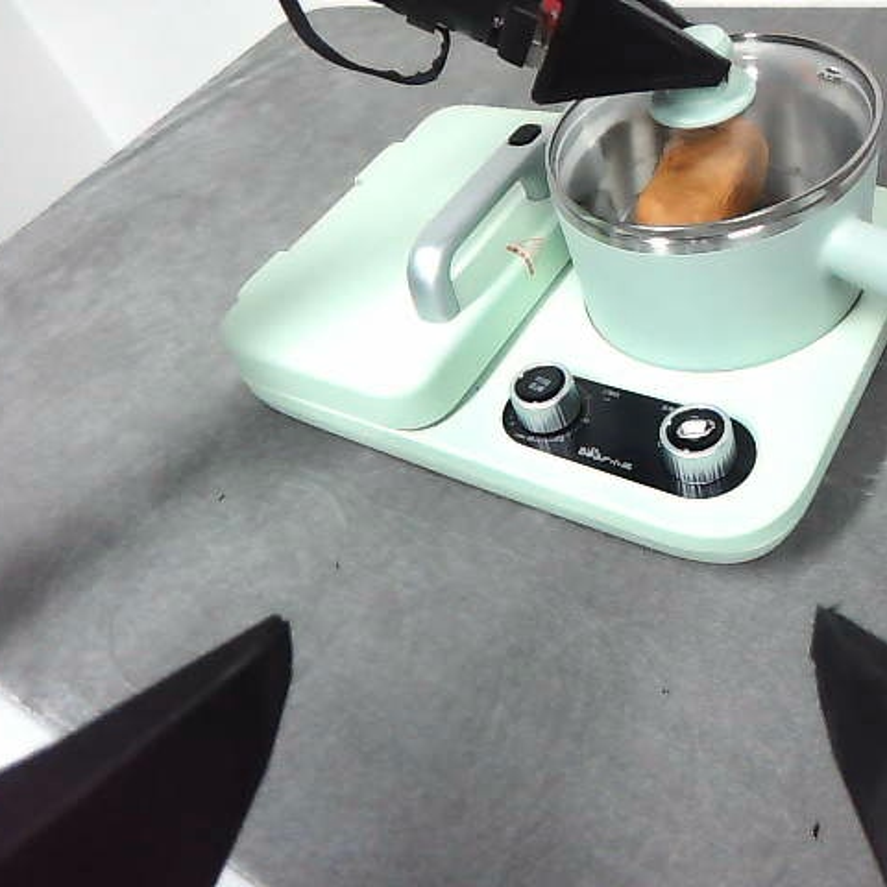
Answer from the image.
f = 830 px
Query: Relative to the gripper, is the lid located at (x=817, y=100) on the right? Yes or no?
Result: yes
Query: If a person nudged the orange-brown potato into line with the gripper, toward which side of the image would they nudge it?
Result: left
